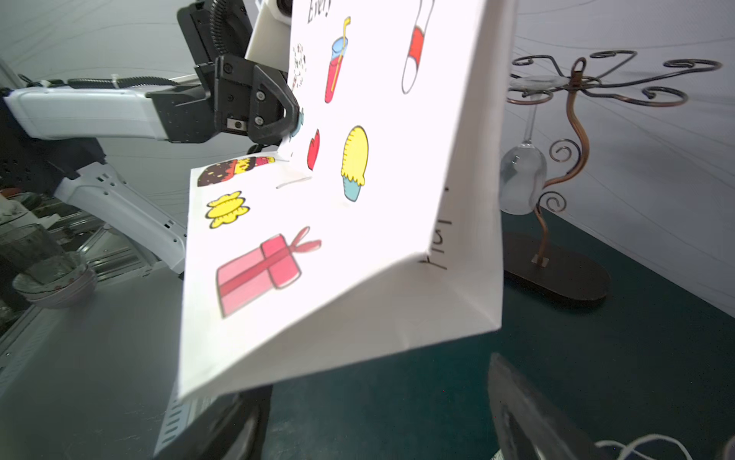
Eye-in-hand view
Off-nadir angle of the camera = 55°
